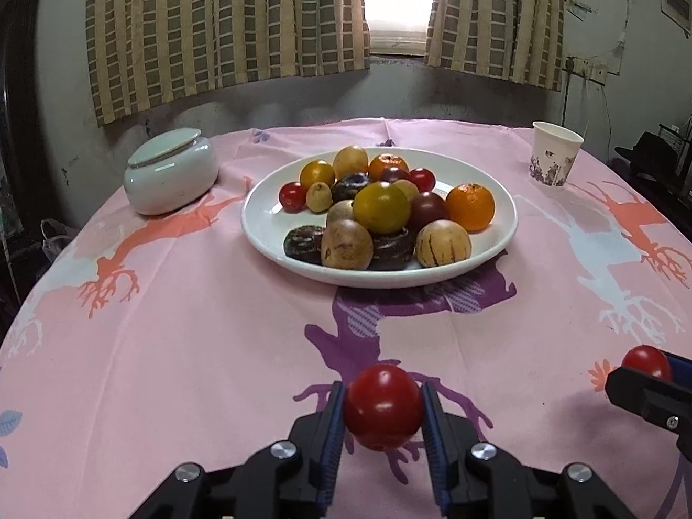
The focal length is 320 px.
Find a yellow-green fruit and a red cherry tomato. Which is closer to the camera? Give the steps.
Yellow-green fruit: pixel (380, 206), depth ≈ 21.9 cm
Red cherry tomato: pixel (383, 404), depth ≈ 10.3 cm
Compare the depths: 10.3 < 21.9
Closer: red cherry tomato
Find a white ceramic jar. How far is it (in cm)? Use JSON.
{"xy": [173, 167], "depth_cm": 29.9}
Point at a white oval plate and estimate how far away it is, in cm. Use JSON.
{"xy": [266, 224], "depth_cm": 27.5}
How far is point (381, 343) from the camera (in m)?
0.202
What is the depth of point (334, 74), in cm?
79.5
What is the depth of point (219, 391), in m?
0.174
